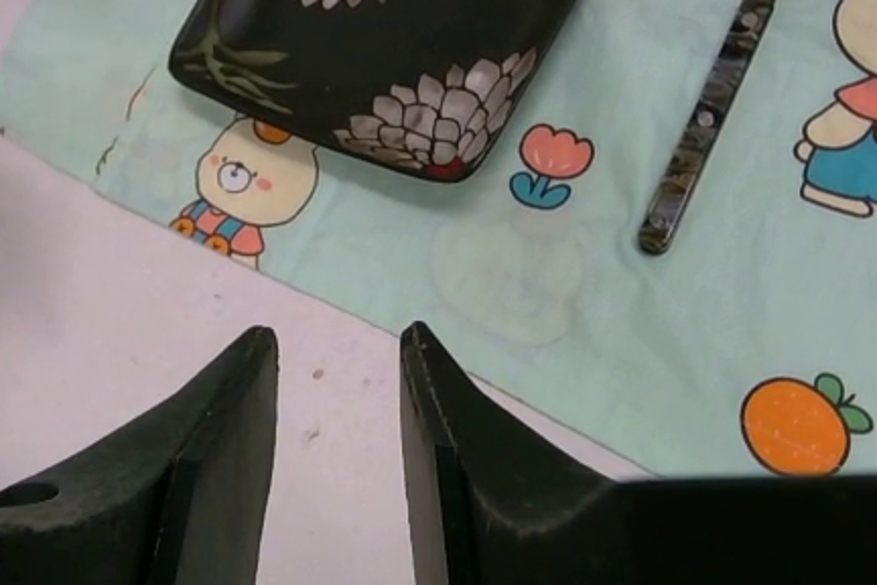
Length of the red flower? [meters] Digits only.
0.031
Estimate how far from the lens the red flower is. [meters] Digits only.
0.346
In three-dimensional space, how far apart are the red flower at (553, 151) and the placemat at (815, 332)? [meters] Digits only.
0.123
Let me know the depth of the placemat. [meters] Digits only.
0.285
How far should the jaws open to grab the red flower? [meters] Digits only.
0.022
